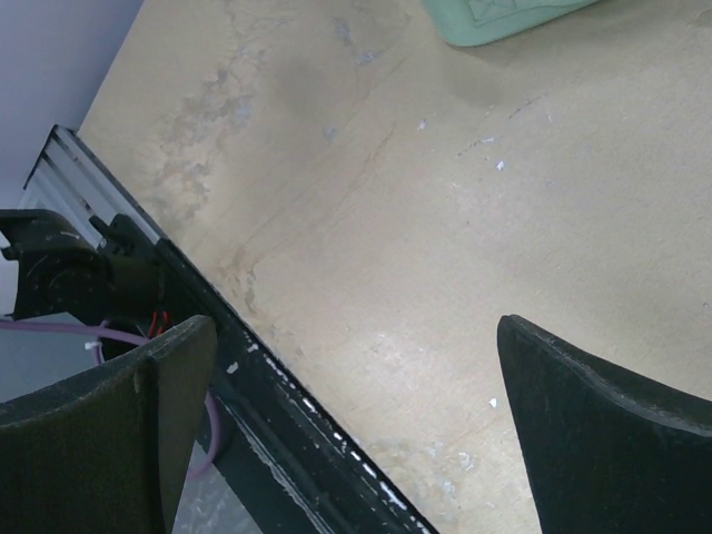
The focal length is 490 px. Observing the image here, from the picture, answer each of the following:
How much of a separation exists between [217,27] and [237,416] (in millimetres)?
390

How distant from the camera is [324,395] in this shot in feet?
1.281

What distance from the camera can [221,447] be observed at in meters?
0.426

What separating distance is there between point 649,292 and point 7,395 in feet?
2.377

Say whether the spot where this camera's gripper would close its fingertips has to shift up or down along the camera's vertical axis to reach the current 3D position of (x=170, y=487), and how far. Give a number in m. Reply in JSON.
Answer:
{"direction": "down", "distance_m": 0.035}

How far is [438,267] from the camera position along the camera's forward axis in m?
0.356

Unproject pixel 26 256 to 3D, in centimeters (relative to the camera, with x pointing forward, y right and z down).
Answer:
(35.1, -24.0, -0.8)

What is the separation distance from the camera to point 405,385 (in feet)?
1.175

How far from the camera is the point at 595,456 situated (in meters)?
0.088

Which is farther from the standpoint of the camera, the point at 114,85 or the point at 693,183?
the point at 114,85

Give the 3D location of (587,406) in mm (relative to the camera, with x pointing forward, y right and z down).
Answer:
(91, 44, 27)

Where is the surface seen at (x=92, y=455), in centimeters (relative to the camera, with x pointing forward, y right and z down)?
(8.2, -4.5, 3.2)

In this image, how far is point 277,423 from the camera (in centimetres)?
40.4

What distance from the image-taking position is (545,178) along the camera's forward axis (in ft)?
1.070

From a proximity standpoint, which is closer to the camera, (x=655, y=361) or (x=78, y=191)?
(x=655, y=361)

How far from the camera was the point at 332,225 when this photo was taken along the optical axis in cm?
40.6

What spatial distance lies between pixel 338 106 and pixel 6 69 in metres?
0.408

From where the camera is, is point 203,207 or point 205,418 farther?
point 203,207

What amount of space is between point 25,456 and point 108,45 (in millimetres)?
654

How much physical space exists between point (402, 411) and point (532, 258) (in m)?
0.145

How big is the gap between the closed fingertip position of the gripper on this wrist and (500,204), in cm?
22.4

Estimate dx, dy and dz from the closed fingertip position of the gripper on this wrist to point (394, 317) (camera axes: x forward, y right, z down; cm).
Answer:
(21.9, 2.9, 2.1)

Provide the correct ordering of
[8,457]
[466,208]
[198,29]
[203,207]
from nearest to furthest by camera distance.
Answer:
[8,457]
[466,208]
[203,207]
[198,29]

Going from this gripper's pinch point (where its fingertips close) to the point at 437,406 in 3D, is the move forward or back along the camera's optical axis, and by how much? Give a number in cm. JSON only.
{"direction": "forward", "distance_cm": 19.5}

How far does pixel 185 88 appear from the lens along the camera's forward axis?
51.5 cm

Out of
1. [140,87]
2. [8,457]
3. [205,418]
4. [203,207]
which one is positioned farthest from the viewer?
[140,87]

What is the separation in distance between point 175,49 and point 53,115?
0.205 m
